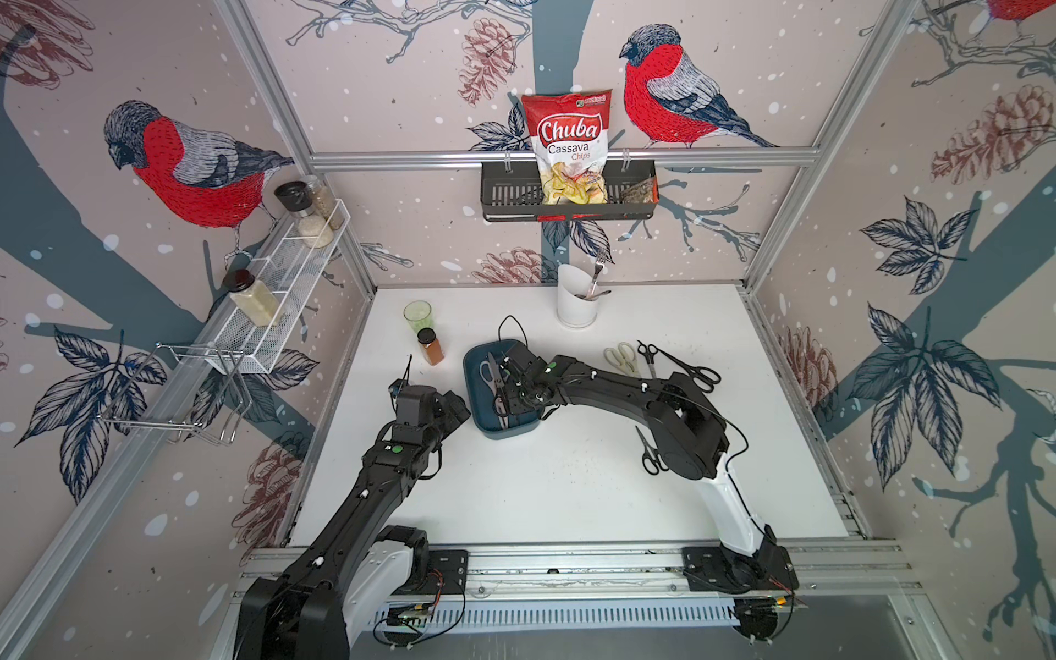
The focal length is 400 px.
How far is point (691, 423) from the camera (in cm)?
57.6
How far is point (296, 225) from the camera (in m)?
0.850
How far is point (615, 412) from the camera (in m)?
0.632
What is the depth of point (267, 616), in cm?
39.3
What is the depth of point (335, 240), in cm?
88.9
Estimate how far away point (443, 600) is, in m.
0.722
